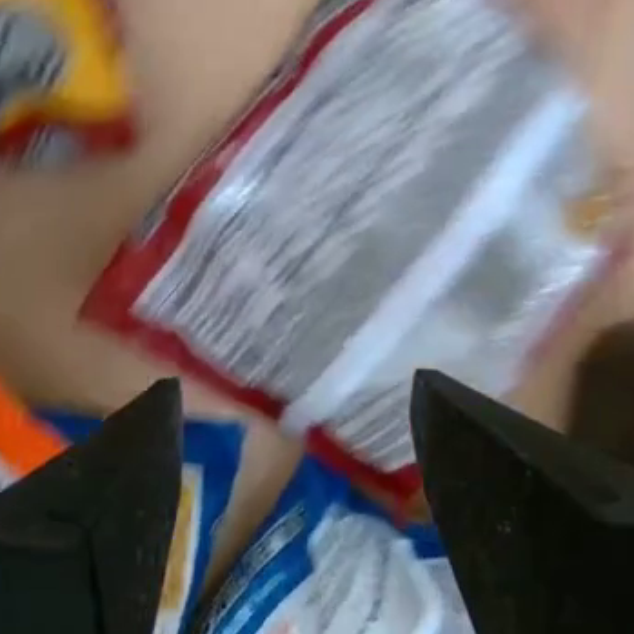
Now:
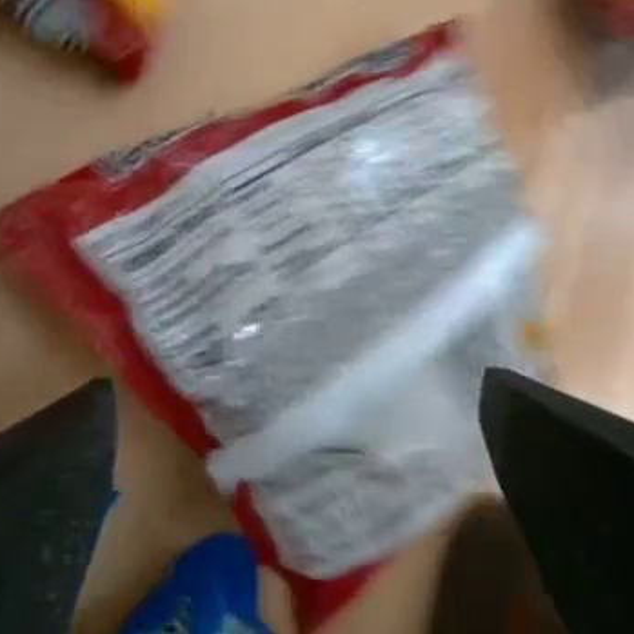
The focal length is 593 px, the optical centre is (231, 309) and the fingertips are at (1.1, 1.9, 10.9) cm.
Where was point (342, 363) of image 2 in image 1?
[353, 335]
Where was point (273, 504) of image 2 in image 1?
[339, 431]
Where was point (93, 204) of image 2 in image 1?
[136, 271]
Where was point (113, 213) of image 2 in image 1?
[152, 271]
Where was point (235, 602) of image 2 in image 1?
[336, 498]
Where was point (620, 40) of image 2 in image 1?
out of view
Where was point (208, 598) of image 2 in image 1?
[313, 501]
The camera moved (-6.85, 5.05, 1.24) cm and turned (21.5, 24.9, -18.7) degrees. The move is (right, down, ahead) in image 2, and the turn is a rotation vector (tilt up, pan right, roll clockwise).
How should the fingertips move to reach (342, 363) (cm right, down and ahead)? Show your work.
Same point in image 1: (353, 335)
Lens distortion: small
With the camera's turn undone = (353, 335) rotated by (-21.5, -24.9, 18.7) degrees = (35, 573)
Disparity in x = 35 - 342 = -307 px
Pixels from centre = 35 - 231 = -196 px
Depth = (focal length * move right - pixels from centre * move ahead) / disparity = (593 * (-6.85) - (-196) * 1.24) / (-307) = (-4062.05 - (-243.04)) / (-307) = -3819.01 / (-307) = 12.4 cm
Right of the camera = (x - centre x) * depth / focal length = (342 - 231) * 12.4 / 593 = 2.3 cm
Down from the camera = (y - centre y) * depth / focal length = (363 - 309) * 12.4 / 593 = 1.1 cm
From the fingertips = (right, down, depth) - fingertips = (2.3, 1.1, 12.4) - (1.1, 1.9, 10.9) = (1.2, -0.8, 1.5) cm
Would the fingertips close on that exact spot? no
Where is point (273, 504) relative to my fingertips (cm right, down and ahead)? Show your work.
Same point in image 1: (339, 431)
Lens distortion: small
With the camera's turn undone = (339, 431) rotated by (-21.5, -24.9, 18.7) degrees = (-25, 694)
Disparity in x = -25 - 273 = -298 px
Pixels from centre = -25 - 231 = -256 px
Depth = (focal length * move right - pixels from centre * move ahead) / disparity = (593 * (-6.85) - (-256) * 1.24) / (-298) = (-4062.05 - (-317.44)) / (-298) = -3744.61 / (-298) = 12.6 cm
Right of the camera = (x - centre x) * depth / focal length = (273 - 231) * 12.6 / 593 = 0.9 cm
Down from the camera = (y - centre y) * depth / focal length = (504 - 309) * 12.6 / 593 = 4.1 cm
From the fingertips = (right, down, depth) - fingertips = (0.9, 4.1, 12.6) - (1.1, 1.9, 10.9) = (-0.2, 2.2, 1.7) cm
Would the fingertips close on that exact spot? no
